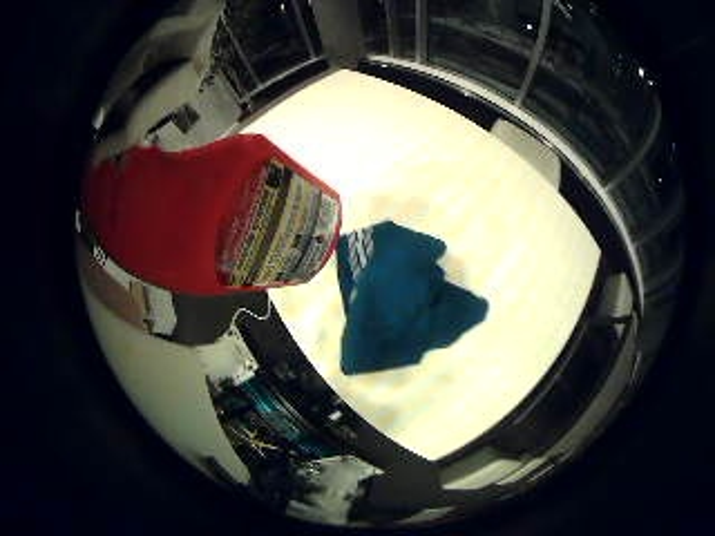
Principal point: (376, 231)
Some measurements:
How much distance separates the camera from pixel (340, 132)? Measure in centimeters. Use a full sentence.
Pixel (340, 132) is at a depth of 61.2 centimeters.
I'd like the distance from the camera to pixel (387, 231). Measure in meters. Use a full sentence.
Looking through the camera, pixel (387, 231) is about 0.418 meters away.
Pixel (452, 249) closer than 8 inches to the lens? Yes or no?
No.
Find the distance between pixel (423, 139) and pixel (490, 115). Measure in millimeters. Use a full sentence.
Going straight from pixel (423, 139) to pixel (490, 115) covers 1446 millimeters.
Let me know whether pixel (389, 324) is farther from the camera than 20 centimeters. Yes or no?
Yes.
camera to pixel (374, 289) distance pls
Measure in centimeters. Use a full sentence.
The camera is separated from pixel (374, 289) by 31.3 centimeters.
